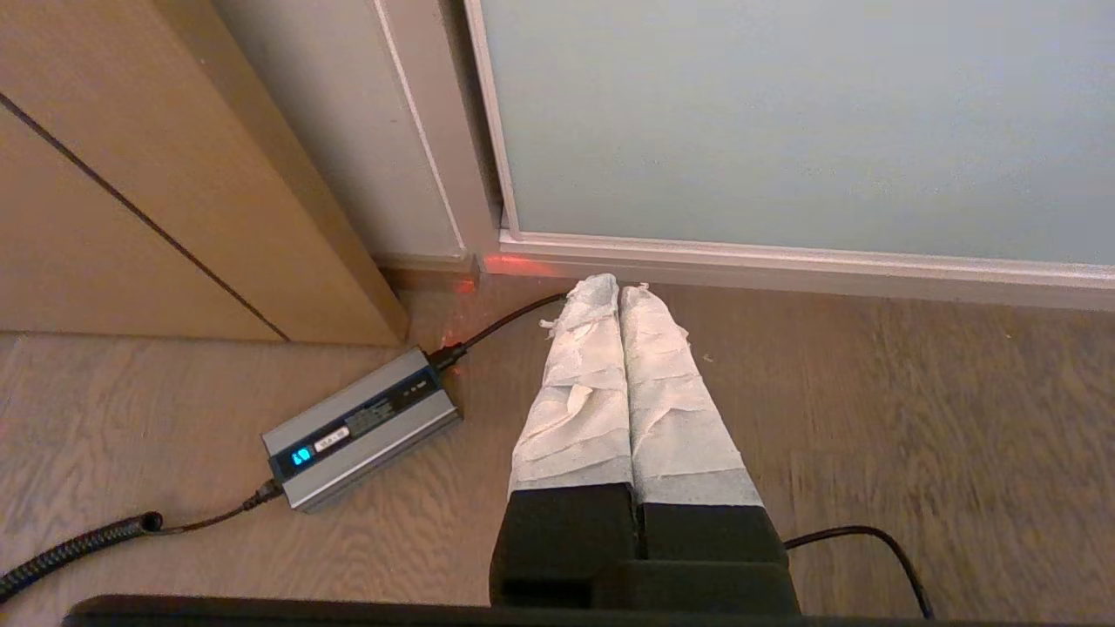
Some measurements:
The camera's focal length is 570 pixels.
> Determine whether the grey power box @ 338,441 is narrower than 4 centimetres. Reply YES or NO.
NO.
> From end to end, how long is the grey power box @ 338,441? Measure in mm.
211 millimetres.
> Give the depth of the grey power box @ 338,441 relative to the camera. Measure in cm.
65.8 centimetres.
